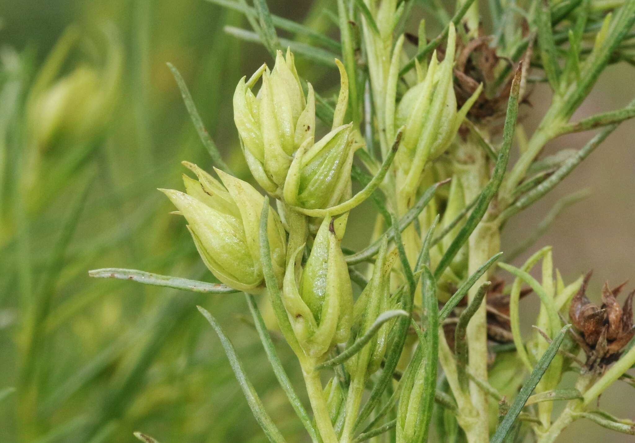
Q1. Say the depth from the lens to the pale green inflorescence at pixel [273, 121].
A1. 80 millimeters

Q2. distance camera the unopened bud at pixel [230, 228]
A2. 79 millimeters

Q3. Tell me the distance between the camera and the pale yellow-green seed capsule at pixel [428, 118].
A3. 89 millimeters

